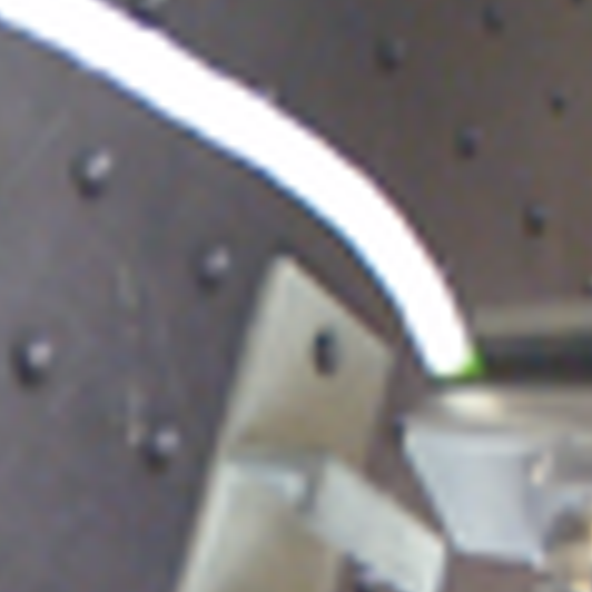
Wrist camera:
[request] How far off is the spot at pixel (389, 172) from whoever took this picture?
[reply] I'd say 7.7 inches.
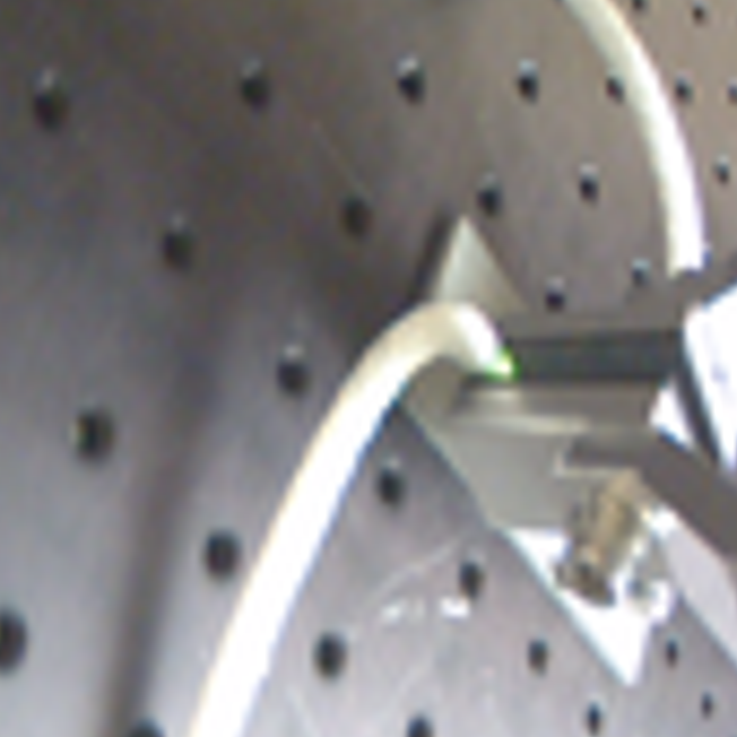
[request] How far off is the spot at pixel (507, 247) from whoever took this picture?
[reply] I'd say 6.9 inches.
